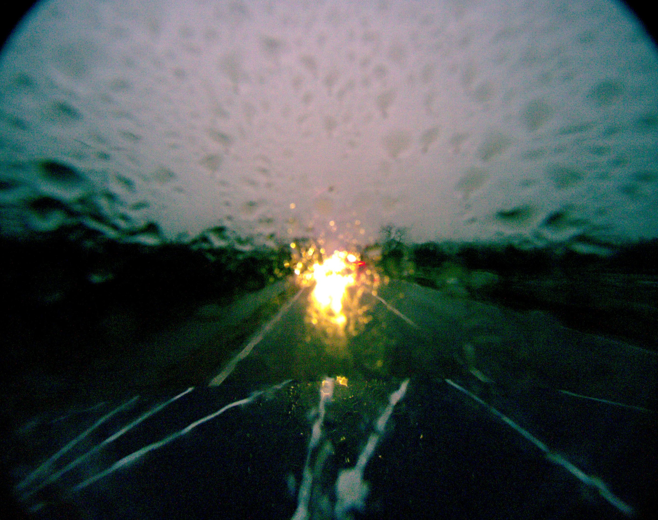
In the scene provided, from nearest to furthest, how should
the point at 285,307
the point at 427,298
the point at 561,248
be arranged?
the point at 285,307, the point at 427,298, the point at 561,248

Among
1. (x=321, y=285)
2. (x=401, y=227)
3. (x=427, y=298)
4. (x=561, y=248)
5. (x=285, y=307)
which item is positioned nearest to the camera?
(x=285, y=307)

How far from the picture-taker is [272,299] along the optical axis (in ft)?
37.2

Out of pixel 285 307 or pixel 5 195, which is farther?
pixel 5 195

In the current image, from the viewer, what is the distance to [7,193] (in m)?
19.8

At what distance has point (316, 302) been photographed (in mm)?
9416

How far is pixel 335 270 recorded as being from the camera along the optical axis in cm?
2553

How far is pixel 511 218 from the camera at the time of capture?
176 centimetres

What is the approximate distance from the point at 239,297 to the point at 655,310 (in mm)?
20623

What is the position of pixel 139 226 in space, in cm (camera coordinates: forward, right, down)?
(5736, -4733, -897)

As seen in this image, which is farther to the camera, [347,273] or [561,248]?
[561,248]

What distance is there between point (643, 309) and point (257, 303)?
18.9 meters

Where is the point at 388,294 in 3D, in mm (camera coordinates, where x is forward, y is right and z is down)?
(11187, 2820, 1534)

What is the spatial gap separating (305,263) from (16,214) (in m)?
45.6

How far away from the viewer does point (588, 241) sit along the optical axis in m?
35.3

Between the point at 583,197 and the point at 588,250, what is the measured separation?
161ft

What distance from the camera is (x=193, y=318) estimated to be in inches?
316

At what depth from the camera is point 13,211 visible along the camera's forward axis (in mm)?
21133

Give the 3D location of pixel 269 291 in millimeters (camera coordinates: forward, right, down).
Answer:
(14679, -3886, 1838)

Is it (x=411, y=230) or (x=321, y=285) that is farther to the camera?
(x=411, y=230)

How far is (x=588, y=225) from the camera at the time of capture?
34.3 meters

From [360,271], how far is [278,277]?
35.5ft

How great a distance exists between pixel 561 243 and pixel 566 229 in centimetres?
271
